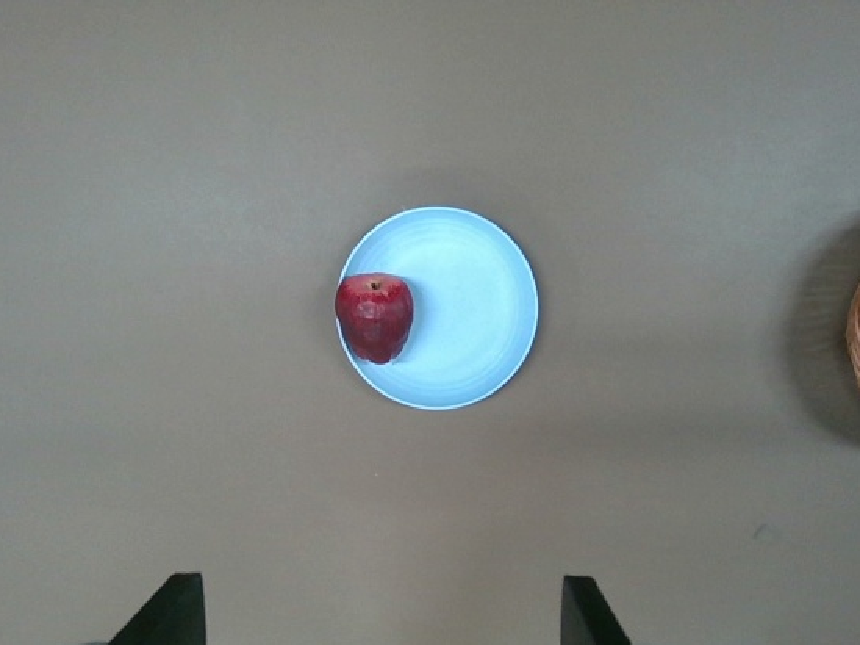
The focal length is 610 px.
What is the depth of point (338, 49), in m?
0.578
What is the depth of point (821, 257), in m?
0.586
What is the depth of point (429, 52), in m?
0.574
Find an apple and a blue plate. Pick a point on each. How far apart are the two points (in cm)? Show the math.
Apple: pixel (372, 301), depth ≈ 55.6 cm
Blue plate: pixel (469, 277), depth ≈ 60.6 cm
Difference across the image ≈ 9.8 cm
Depth difference = 60.6 - 55.6 = 5.0 cm
Distance = √(difference across the image² + depth difference²) = √(9.8² + 5.0²) = 11.0 cm
